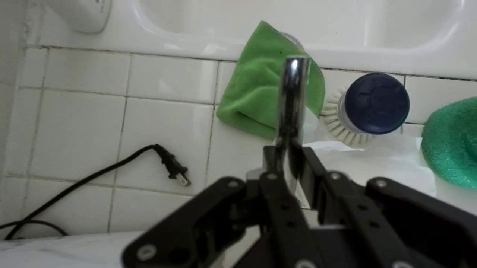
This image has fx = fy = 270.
(1) Would you mind estimating how wide the blue-topped brush is?
(a) 5.6 cm (b) 10.0 cm (c) 3.1 cm
Solution: a
(2) How long is the blue-topped brush please?
(a) 9.1 cm (b) 1.6 cm (c) 5.1 cm (d) 2.9 cm
Solution: a
(3) I need the actual distance from the metal spoon at (293, 96) to the blue-topped brush at (376, 103), not the on-screen one.
(a) 26.2 cm (b) 12.4 cm
Solution: b
(4) I'm wondering how far the green cloth at (257, 93) is from the green scrubber at (452, 143).
(a) 38.1 cm (b) 20.9 cm
Solution: b
(5) What's the depth of the metal spoon in this frame?
(a) 16.9 cm (b) 24.8 cm
Solution: a
